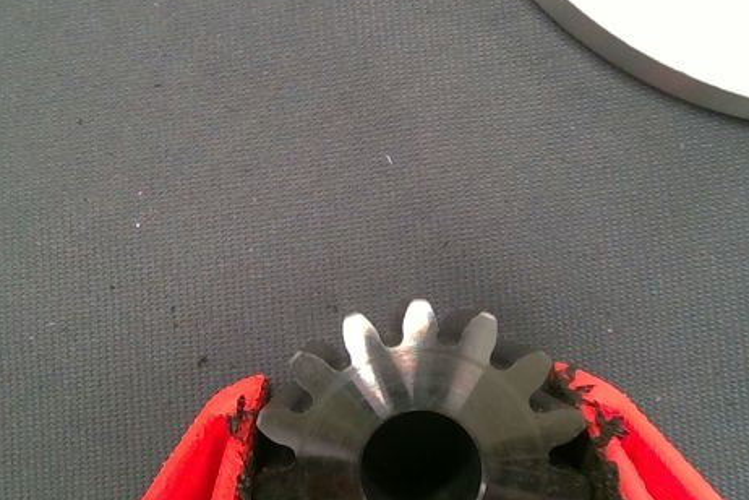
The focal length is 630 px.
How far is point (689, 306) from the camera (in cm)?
10.2
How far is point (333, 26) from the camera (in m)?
0.109
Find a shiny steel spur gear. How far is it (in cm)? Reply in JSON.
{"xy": [422, 484], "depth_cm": 7.9}
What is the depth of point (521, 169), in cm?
10.5
